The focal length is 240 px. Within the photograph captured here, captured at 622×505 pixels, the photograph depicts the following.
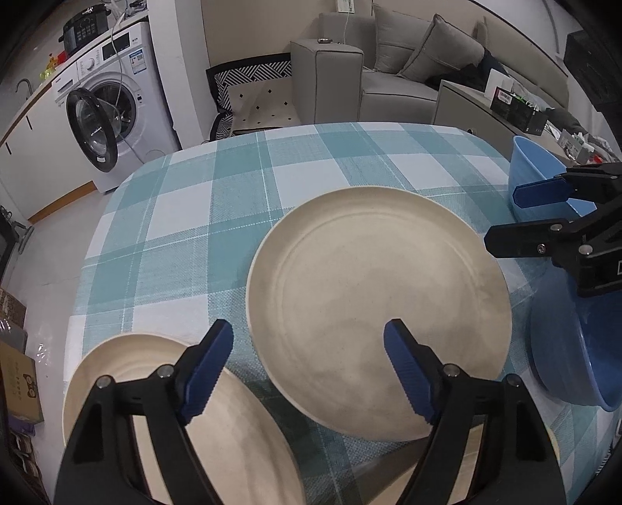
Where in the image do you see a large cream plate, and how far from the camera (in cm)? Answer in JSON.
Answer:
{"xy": [377, 306], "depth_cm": 15.7}

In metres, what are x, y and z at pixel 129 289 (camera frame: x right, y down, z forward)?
(-0.169, 0.029, 0.176)

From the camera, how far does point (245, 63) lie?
1.074 metres

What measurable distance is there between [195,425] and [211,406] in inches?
0.78

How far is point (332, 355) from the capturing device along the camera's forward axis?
13.8 centimetres

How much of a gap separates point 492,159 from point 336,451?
47.4 centimetres

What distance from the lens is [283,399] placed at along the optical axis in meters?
0.132

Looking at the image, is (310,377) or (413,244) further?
(413,244)

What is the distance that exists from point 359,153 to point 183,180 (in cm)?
23.1

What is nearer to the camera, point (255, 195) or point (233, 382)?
point (233, 382)

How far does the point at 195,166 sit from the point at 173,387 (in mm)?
298

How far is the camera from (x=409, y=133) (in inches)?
12.92

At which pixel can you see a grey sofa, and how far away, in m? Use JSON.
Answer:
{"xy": [388, 78], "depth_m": 0.907}

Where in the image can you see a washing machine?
[113,113]

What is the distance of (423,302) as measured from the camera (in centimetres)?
15.8

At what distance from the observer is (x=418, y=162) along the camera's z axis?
0.279 meters

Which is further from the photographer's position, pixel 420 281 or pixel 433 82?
pixel 433 82

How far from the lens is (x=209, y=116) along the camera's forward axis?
43.96 inches

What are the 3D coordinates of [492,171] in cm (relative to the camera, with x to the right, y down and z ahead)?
(29.8, -14.0, 28.4)

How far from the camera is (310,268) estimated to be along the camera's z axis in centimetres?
17.4
